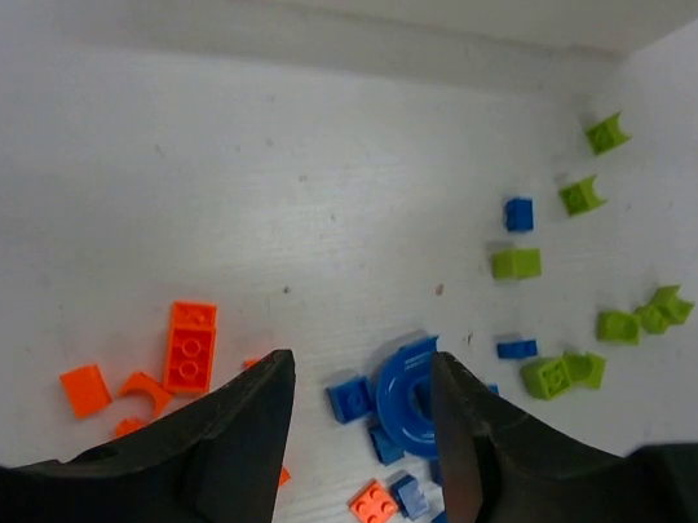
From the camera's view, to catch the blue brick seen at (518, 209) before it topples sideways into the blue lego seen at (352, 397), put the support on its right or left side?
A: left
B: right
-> A
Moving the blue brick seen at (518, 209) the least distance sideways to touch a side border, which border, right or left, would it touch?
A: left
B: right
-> B
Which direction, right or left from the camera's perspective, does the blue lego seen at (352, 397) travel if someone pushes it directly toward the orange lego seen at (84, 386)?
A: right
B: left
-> B
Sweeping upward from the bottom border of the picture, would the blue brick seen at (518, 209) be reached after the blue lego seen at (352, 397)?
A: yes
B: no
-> A
